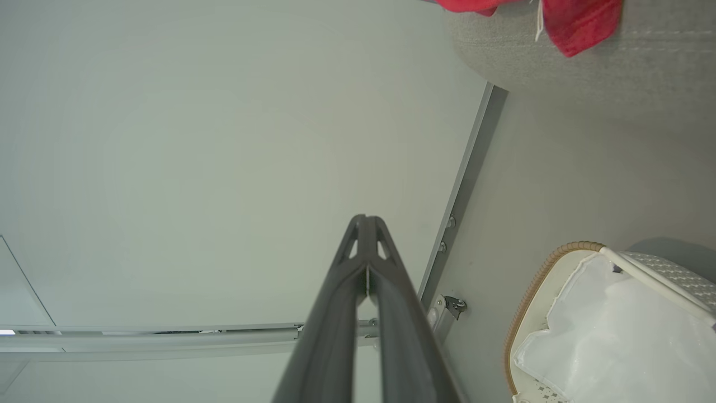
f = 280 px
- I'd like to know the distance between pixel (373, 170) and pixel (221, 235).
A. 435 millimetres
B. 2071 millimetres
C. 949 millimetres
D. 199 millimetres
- A. 435 millimetres
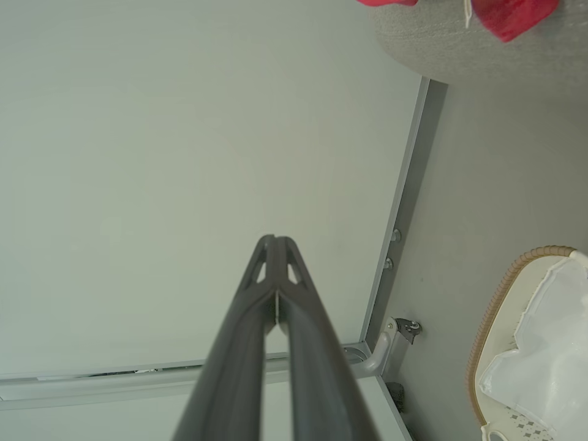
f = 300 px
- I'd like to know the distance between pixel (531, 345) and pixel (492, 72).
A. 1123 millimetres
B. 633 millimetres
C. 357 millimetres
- C. 357 millimetres
